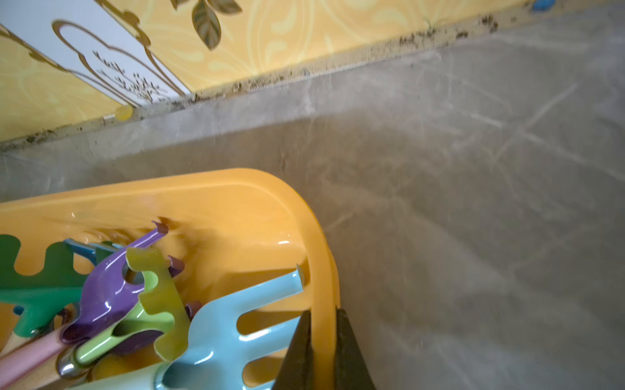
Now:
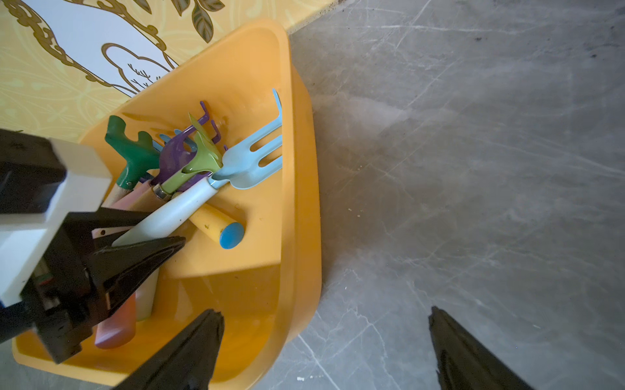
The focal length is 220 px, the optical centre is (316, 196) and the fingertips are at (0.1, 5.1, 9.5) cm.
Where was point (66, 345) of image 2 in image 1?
out of view
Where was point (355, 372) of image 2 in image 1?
out of view
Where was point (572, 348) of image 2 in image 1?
out of view
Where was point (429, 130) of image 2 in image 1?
[545, 331]
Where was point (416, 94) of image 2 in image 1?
[525, 255]
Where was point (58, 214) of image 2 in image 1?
out of view
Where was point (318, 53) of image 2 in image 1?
[368, 119]
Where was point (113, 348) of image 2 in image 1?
out of view
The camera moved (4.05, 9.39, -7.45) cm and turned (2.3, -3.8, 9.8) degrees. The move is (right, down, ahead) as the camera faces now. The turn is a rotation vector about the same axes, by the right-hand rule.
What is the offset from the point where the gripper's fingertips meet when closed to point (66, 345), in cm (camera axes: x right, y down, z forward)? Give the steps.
In image 1: out of view, so can't triangulate
Depth ≈ 15.7 cm
Right of the camera ≈ -17.9 cm
Down from the camera ≈ 10.0 cm
Offset = (right, down, depth) − fingertips = (-17.9, 10.0, 15.7) − (0.1, 5.1, 9.5) = (-18.0, 4.9, 6.2) cm
Between the fingers? no
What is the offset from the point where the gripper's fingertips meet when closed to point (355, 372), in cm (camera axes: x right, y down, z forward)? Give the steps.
In image 1: out of view, so can't triangulate
Depth ≈ 15.1 cm
Right of the camera ≈ 2.7 cm
Down from the camera ≈ 11.4 cm
Offset = (right, down, depth) − fingertips = (2.7, 11.4, 15.1) − (0.1, 5.1, 9.5) = (2.6, 6.3, 5.6) cm
Between the fingers? no
